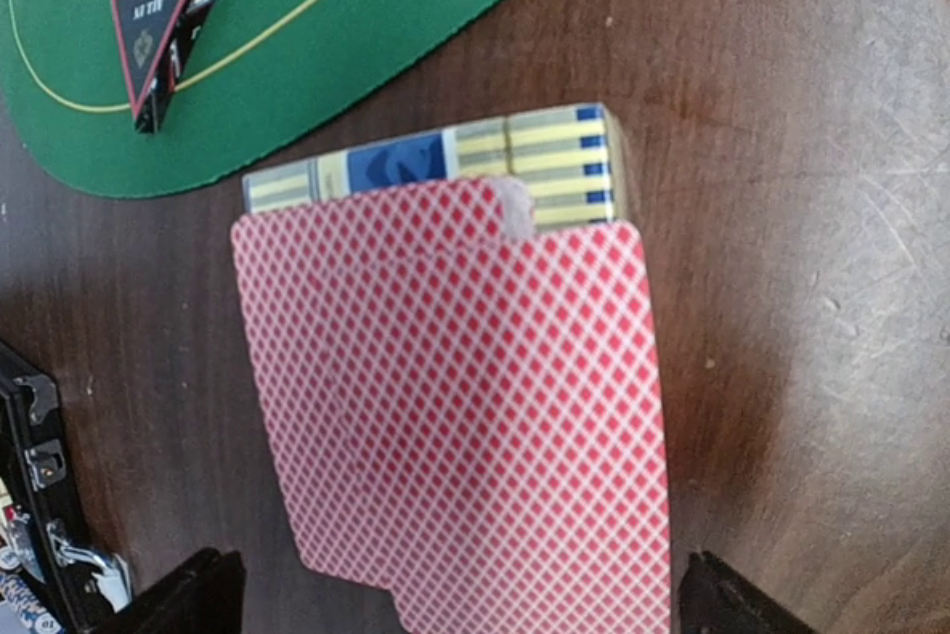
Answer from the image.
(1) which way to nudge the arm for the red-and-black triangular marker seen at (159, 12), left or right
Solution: left
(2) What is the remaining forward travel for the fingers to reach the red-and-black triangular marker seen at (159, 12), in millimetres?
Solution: 109
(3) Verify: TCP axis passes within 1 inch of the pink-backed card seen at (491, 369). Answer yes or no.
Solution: No.
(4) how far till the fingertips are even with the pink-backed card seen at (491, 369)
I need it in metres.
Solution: 0.016
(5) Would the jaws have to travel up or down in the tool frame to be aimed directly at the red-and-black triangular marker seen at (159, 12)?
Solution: up
